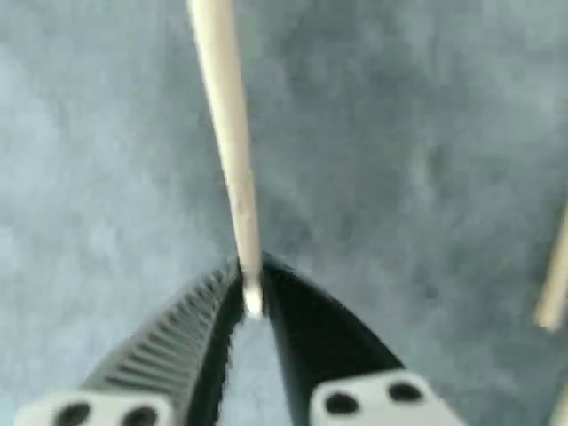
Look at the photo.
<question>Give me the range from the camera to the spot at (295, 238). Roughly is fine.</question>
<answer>Its depth is about 12 centimetres.</answer>
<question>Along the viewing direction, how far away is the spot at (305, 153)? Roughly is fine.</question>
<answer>About 11 centimetres.</answer>
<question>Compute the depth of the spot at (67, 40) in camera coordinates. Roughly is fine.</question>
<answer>About 10 centimetres.</answer>
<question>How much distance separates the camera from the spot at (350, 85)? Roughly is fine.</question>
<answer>Roughly 11 centimetres.</answer>
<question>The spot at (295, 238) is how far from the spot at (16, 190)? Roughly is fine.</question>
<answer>I get 8 centimetres.</answer>
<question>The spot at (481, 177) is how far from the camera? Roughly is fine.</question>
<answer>I'd estimate 11 centimetres.</answer>
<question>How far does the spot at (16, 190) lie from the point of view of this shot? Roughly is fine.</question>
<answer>About 12 centimetres from the camera.</answer>
